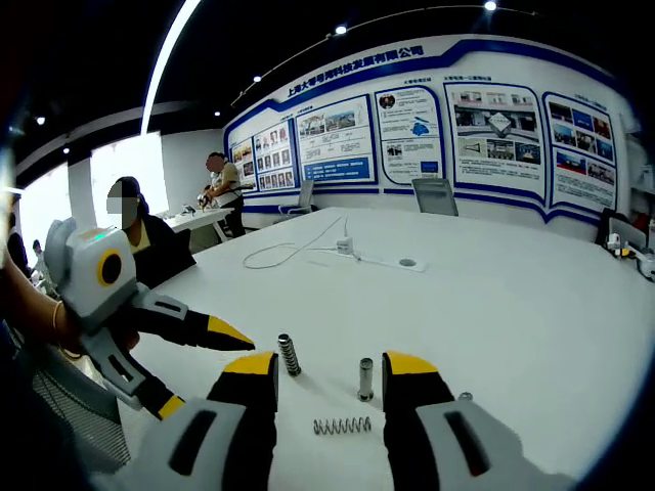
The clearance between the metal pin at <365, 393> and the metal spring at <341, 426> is 0.022 m.
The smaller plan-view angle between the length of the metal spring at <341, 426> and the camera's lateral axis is 0°.
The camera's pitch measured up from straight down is 71°.
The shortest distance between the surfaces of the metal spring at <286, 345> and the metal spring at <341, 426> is 0.069 m.
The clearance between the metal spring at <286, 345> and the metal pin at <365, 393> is 0.072 m.
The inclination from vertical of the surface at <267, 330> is 90°.
